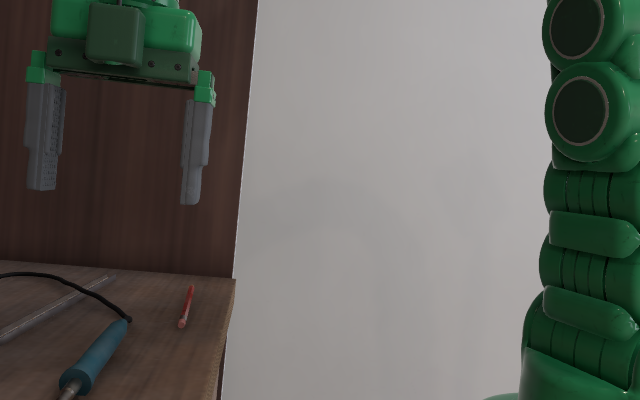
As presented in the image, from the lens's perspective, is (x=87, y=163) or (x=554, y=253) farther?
(x=87, y=163)

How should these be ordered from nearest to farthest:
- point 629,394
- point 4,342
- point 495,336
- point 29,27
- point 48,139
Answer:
point 48,139 → point 4,342 → point 629,394 → point 29,27 → point 495,336

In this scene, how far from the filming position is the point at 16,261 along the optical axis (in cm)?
75.9

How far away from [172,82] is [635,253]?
428 millimetres

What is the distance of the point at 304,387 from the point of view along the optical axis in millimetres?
1785

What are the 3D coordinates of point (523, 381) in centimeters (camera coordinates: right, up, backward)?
(21.5, -19.2, -59.4)

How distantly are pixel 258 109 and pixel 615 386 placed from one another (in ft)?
4.47

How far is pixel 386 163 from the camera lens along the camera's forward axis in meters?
1.77

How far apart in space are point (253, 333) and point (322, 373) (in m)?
0.26

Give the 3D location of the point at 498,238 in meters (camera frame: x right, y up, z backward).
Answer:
(0.577, -0.124, -1.816)

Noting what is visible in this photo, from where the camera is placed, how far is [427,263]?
1.80m

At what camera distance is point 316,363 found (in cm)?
178.4

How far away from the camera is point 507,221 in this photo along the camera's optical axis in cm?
181.5

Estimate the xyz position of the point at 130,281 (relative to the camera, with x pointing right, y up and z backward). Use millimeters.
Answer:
(-239, -103, -710)

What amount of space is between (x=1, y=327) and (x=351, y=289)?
53.42 inches

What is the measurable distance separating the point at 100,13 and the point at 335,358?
157.3 cm

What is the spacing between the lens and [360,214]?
1.77 meters

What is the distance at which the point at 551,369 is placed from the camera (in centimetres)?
56.0

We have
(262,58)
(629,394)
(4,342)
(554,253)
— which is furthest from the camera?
(262,58)

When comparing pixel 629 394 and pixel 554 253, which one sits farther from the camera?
pixel 554 253

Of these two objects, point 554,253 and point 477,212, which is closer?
point 554,253

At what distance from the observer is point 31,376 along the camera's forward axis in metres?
0.39

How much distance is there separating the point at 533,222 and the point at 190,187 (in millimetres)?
1629
